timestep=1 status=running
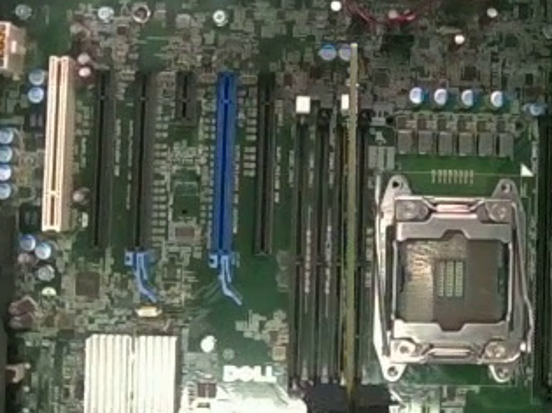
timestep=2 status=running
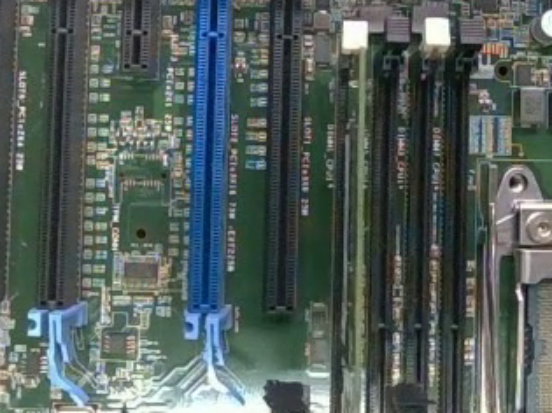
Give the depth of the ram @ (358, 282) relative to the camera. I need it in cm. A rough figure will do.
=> 20 centimeters
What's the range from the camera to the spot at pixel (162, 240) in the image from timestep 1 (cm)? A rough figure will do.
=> 36 centimeters
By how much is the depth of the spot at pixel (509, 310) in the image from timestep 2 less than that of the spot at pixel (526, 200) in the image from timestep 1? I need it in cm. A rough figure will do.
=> 15 centimeters
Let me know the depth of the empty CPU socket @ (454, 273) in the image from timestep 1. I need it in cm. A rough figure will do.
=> 35 centimeters
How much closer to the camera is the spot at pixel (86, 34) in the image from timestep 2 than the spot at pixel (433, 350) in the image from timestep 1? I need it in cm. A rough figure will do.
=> 15 centimeters
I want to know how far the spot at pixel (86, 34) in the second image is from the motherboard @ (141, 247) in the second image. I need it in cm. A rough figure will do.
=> 6 centimeters
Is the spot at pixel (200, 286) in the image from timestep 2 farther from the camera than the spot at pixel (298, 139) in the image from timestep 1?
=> no
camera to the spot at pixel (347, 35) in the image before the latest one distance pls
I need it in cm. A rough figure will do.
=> 35 centimeters
